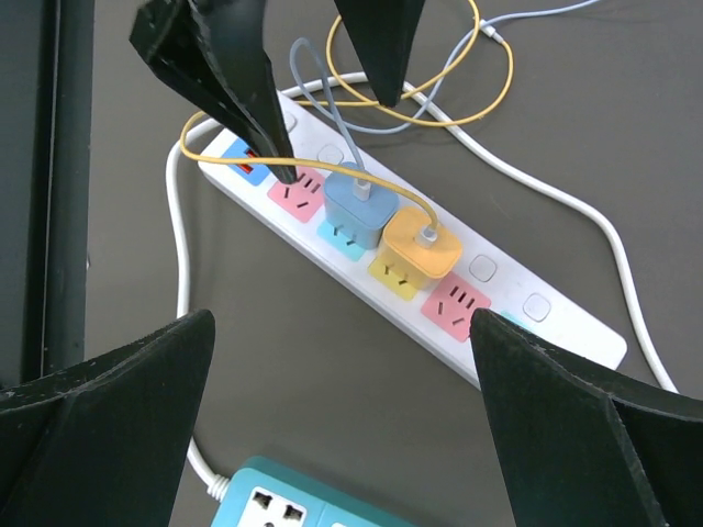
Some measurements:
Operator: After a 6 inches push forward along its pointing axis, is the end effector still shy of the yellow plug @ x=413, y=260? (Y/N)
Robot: N.
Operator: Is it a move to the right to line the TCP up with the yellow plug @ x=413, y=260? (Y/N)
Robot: Y.
